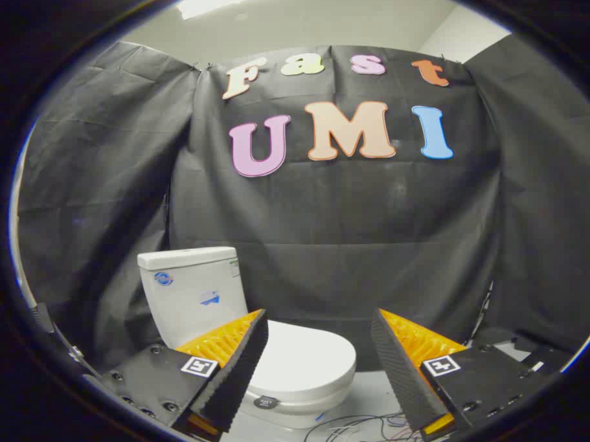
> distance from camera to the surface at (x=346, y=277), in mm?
778 millimeters.
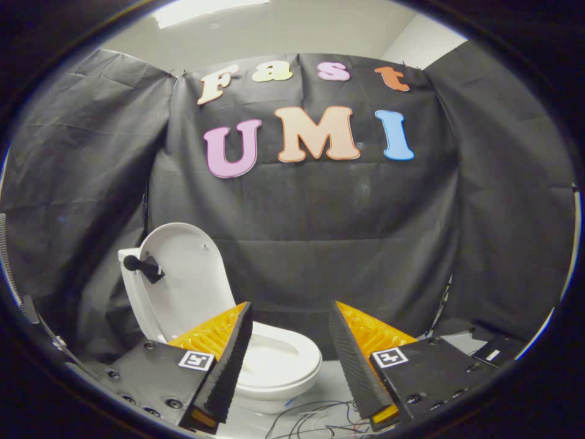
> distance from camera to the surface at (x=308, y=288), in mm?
803 millimeters.
